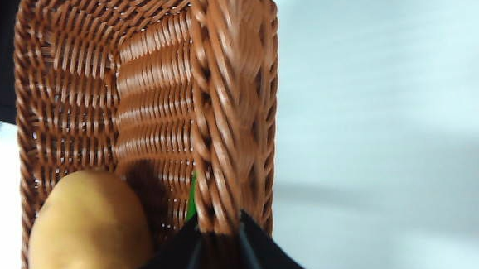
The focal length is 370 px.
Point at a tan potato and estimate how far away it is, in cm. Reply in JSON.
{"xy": [92, 229], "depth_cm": 19.1}
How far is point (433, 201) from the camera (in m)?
0.252
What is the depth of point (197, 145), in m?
0.113
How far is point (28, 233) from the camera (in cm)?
23.0
